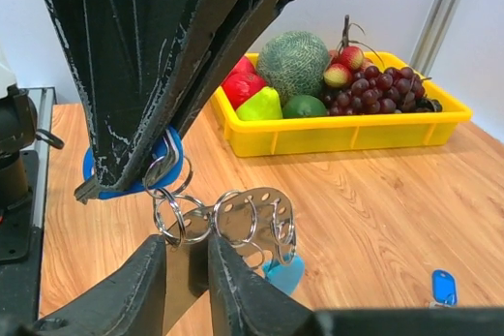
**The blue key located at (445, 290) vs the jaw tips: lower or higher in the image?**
Lower.

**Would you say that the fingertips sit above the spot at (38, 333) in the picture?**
Yes.

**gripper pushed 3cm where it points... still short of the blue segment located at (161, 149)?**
No.

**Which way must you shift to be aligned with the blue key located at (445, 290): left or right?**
Right.

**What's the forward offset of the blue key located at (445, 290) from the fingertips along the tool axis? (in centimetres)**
11.5cm.

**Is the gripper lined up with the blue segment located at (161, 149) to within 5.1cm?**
Yes.

